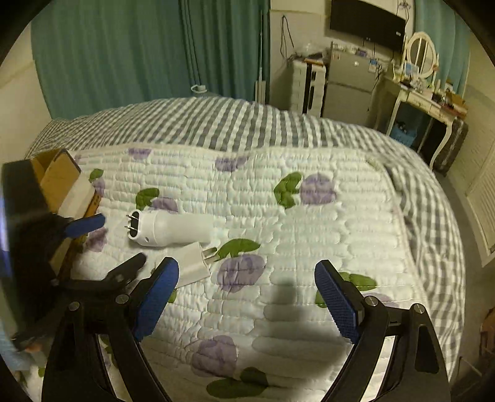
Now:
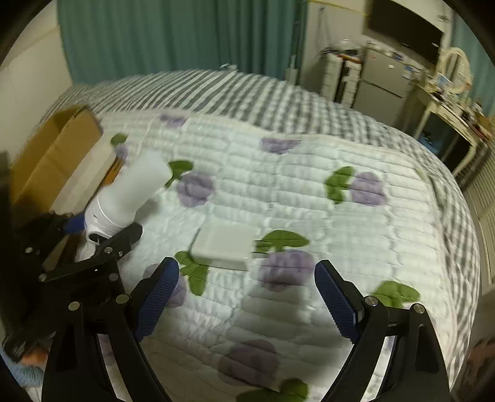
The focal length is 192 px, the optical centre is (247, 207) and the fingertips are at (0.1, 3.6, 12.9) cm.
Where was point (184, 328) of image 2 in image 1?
[163, 333]
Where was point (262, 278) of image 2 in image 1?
[221, 282]
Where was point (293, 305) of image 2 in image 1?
[248, 303]
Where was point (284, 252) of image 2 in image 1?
[238, 257]
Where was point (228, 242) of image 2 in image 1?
[190, 254]
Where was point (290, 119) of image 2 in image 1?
[244, 136]
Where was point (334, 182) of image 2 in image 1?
[282, 188]
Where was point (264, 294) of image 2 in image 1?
[224, 296]
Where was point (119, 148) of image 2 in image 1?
[97, 182]
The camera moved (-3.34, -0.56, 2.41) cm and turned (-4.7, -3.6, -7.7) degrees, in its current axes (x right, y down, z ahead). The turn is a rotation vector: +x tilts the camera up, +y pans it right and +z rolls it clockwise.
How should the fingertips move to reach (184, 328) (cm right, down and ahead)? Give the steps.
Match in image 1: (163, 333)
Lens distortion: too large to triangulate
Depth ~ 14.0 cm
Right of the camera ~ -5.7 cm
Down from the camera ~ 10.8 cm
From the fingertips = (right, down, depth) - fingertips = (-5.7, 10.8, 14.0) - (0.1, 3.6, 12.9) = (-5.8, 7.2, 1.1) cm
Between the fingers? no
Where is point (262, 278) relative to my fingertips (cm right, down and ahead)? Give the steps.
Match in image 1: (221, 282)
Lens distortion: too large to triangulate
Depth ~ 15.2 cm
Right of the camera ~ 1.2 cm
Down from the camera ~ 5.9 cm
From the fingertips = (right, down, depth) - fingertips = (1.2, 5.9, 15.2) - (0.1, 3.6, 12.9) = (1.1, 2.3, 2.3) cm
Between the fingers? no
